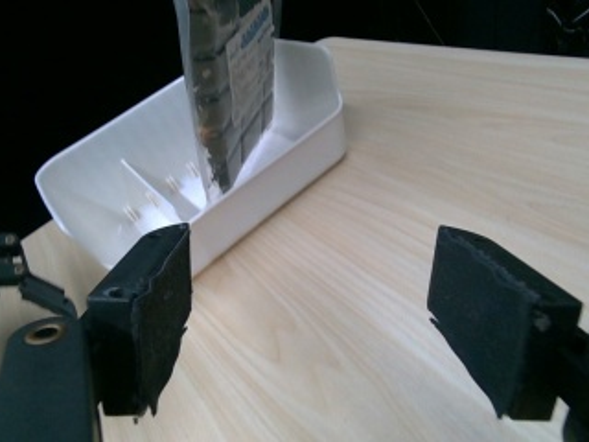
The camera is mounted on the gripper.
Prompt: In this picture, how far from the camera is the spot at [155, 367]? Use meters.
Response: 0.073 m

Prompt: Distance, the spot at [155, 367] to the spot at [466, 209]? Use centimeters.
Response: 25.2 cm

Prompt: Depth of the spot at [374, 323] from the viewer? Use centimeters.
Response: 23.5 cm

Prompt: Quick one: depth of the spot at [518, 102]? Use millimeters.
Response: 343 mm

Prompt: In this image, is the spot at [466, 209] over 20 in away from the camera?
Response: no

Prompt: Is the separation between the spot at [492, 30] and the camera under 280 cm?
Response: yes

